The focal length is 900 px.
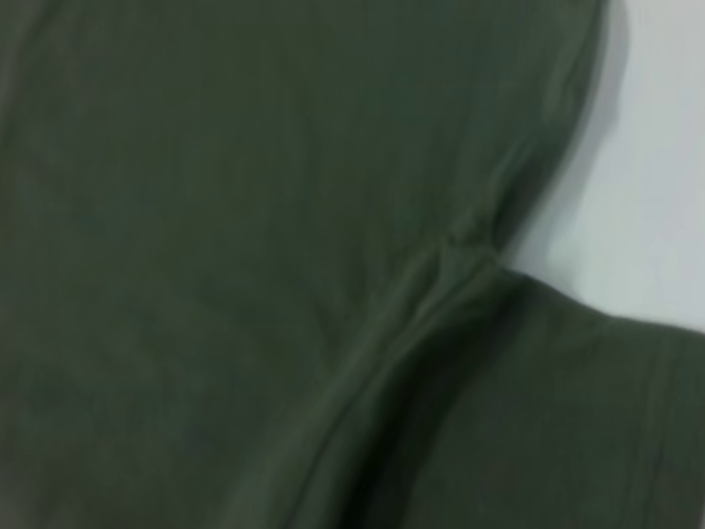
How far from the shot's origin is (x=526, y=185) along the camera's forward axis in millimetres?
297

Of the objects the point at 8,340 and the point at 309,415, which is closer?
the point at 309,415

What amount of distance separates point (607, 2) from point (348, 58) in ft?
0.328

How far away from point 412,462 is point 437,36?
164 mm

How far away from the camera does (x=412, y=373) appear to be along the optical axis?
27.6cm

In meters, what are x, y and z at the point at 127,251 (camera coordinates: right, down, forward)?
(-0.085, -0.005, 0.347)

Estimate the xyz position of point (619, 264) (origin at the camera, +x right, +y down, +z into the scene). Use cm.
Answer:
(8.2, 0.0, 27.5)

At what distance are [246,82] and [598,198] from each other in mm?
155

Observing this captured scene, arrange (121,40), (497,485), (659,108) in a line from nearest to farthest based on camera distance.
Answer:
(497,485)
(659,108)
(121,40)

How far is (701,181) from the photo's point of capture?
279 millimetres

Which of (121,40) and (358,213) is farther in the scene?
(121,40)

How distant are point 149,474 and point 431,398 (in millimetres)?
95

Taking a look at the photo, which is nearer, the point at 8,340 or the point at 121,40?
the point at 8,340

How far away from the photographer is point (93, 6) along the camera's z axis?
0.425m

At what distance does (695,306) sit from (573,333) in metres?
0.036

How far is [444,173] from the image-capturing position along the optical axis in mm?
311

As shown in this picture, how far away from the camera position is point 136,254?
345 mm

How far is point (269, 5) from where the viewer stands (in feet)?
1.261

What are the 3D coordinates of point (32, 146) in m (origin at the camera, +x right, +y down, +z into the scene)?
(-0.136, -0.050, 0.393)

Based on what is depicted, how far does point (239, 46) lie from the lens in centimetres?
37.9

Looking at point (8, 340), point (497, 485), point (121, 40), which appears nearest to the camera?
point (497, 485)

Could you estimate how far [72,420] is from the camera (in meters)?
0.318

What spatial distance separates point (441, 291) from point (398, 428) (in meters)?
0.045
